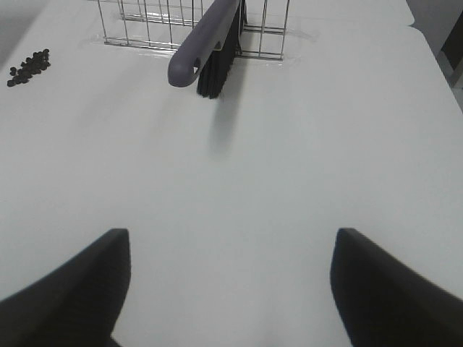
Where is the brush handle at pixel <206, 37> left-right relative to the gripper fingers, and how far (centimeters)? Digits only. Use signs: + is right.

-2.1

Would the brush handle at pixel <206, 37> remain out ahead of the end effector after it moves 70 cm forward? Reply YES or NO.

NO

